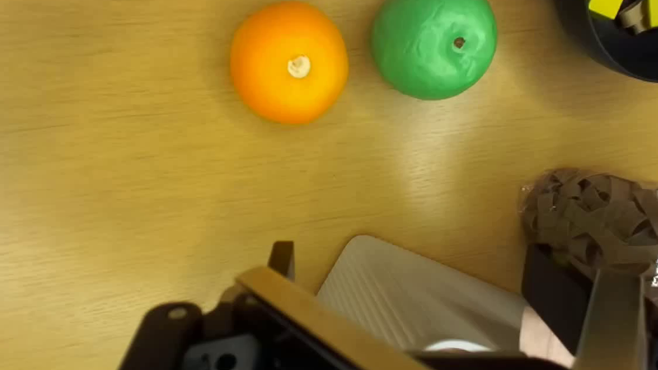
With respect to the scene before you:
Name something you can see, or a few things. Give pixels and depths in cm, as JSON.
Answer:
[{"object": "toy orange", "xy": [289, 63], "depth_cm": 26.3}, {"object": "toy green apple", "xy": [421, 41], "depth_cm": 26.3}, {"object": "table", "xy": [98, 147], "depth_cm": 31.3}, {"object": "ribbed bin", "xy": [404, 299], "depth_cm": 28.6}, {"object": "black bowl", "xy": [644, 53], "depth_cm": 35.8}]

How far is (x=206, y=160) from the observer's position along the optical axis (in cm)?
33.2

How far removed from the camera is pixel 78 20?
0.283 metres

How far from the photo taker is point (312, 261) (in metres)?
0.383

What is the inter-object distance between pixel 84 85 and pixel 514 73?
0.327 metres

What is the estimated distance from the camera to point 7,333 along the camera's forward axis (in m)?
0.350

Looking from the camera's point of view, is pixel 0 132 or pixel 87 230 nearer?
pixel 0 132

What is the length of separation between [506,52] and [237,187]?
0.795ft

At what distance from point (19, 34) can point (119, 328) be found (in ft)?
0.781

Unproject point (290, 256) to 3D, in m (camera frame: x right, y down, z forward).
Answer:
(-0.013, 0.024, 0.143)

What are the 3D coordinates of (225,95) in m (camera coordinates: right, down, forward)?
(-0.076, -0.065, 0.318)

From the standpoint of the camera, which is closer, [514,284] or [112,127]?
[112,127]

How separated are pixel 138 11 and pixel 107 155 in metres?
0.104

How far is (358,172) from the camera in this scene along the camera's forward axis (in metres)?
0.361

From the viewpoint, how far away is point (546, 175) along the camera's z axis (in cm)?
40.0

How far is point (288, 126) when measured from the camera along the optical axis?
0.336 m

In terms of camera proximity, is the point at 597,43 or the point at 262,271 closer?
the point at 262,271

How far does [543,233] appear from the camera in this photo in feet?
1.306
